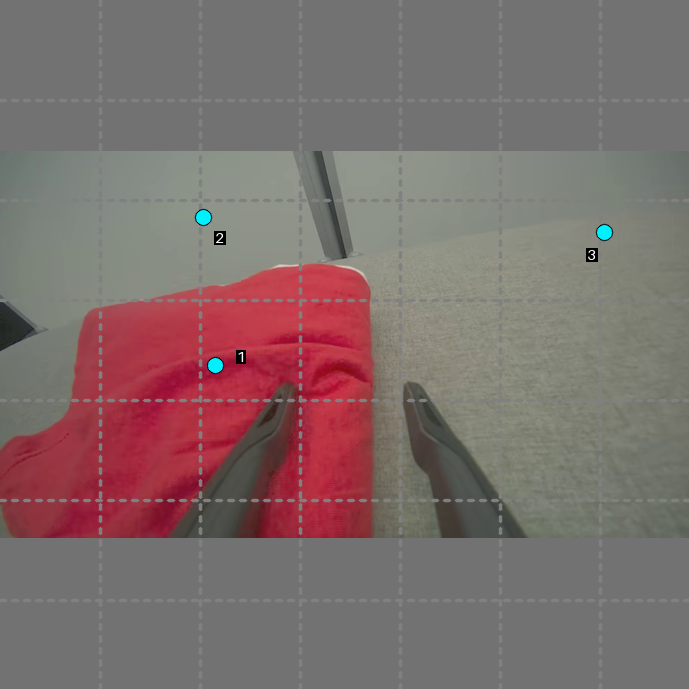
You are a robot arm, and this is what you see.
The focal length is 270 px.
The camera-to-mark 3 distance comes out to 19.4 centimeters.
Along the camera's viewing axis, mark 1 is 10.4 centimeters out.
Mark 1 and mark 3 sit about 28.4 centimeters from each other.
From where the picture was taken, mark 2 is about 54.6 centimeters away.
